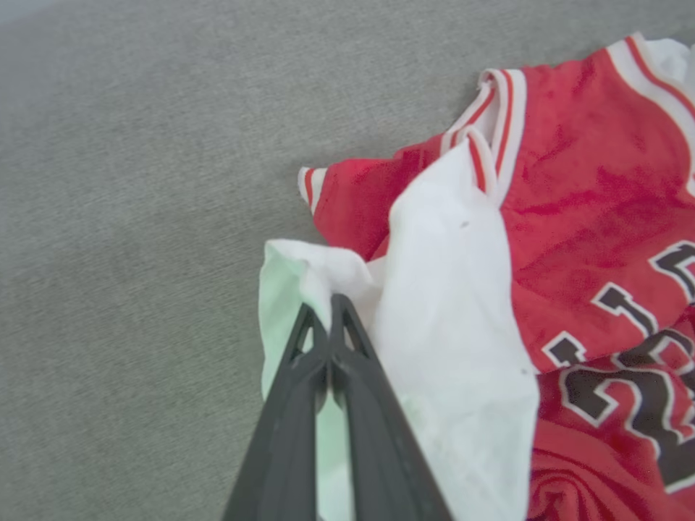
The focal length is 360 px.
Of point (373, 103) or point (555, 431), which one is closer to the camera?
point (555, 431)

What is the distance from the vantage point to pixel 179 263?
0.178 m

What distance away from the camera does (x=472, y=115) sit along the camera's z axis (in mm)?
200

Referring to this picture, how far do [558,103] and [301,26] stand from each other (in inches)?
6.02

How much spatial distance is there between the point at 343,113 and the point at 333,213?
6.4 centimetres

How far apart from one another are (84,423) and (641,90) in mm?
335

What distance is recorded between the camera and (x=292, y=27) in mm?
203

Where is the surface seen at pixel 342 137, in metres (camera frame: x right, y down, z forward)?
(-0.003, -0.069, 0.195)

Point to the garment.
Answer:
[452,289]

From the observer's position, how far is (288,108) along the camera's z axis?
0.637 feet

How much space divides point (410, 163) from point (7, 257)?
0.211 metres

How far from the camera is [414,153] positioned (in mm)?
167

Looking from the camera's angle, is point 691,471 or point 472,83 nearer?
point 691,471

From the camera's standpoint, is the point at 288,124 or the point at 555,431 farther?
the point at 288,124

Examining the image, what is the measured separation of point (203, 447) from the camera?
0.568 ft

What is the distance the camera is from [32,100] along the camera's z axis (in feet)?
0.596

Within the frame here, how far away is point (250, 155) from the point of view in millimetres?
188

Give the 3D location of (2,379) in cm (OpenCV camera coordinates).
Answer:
(-17.3, 6.0, 16.3)
